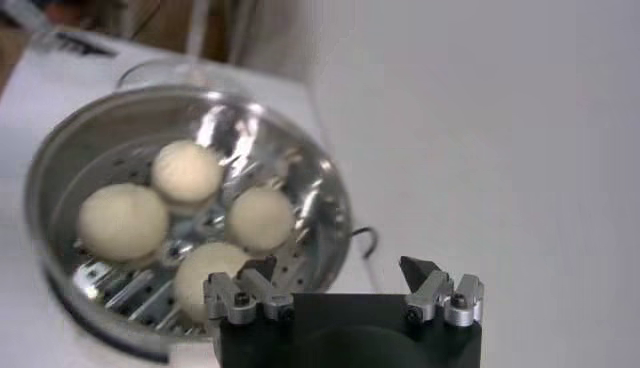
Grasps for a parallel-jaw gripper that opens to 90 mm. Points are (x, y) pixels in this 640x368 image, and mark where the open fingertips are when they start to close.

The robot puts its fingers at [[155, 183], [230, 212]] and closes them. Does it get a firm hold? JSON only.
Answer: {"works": false, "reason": "slips"}

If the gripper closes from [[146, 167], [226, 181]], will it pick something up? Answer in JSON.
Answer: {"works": true}

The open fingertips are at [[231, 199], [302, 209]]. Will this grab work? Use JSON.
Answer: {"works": false, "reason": "blocked"}

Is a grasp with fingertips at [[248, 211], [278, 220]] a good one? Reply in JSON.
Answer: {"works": false, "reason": "too_narrow"}

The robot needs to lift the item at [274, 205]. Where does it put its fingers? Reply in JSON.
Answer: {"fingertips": [[225, 211], [299, 223]]}

